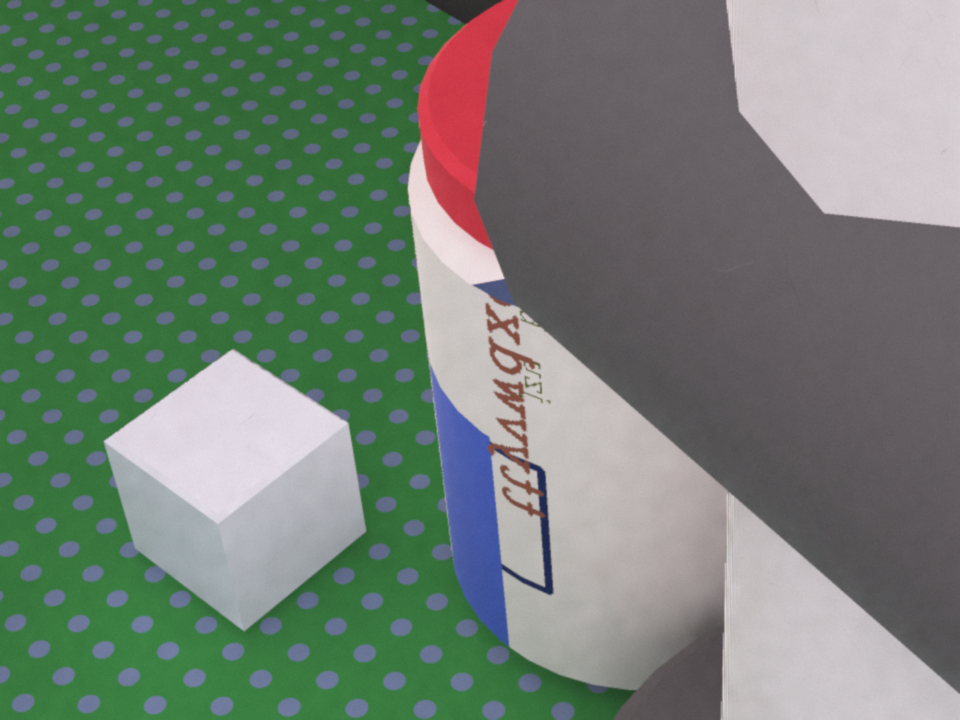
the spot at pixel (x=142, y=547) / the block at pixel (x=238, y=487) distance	47 mm
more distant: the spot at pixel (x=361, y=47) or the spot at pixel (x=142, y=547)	the spot at pixel (x=361, y=47)
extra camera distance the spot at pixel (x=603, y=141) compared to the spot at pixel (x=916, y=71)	43 mm
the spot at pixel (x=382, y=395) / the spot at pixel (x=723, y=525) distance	133 mm
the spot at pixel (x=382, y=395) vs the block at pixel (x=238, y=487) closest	the block at pixel (x=238, y=487)
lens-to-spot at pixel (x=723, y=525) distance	359 mm
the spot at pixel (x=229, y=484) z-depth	398 mm
